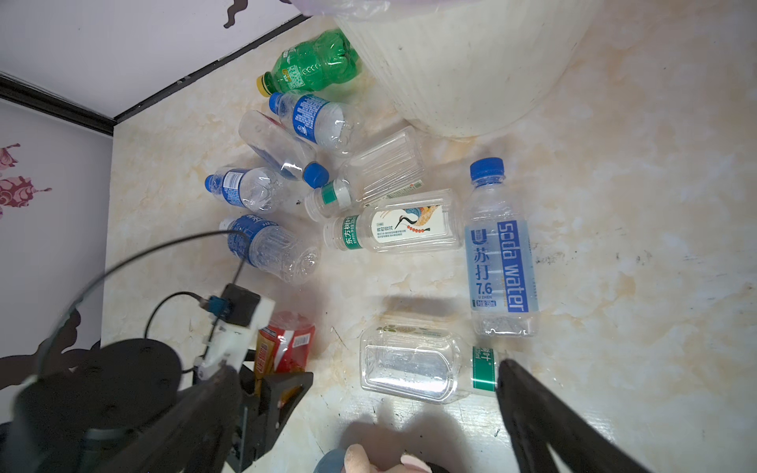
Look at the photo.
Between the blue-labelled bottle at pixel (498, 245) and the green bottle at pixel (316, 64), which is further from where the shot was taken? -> Comparing the blue-labelled bottle at pixel (498, 245) and the green bottle at pixel (316, 64), the more distant object is the green bottle.
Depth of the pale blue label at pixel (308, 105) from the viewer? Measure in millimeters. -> The camera is separated from the pale blue label at pixel (308, 105) by 346 mm.
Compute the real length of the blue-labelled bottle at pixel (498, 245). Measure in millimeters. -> The estimated length of the blue-labelled bottle at pixel (498, 245) is 158 mm.
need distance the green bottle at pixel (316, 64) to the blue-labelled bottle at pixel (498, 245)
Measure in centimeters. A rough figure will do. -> The blue-labelled bottle at pixel (498, 245) lies at a distance from the green bottle at pixel (316, 64) of about 31 cm.
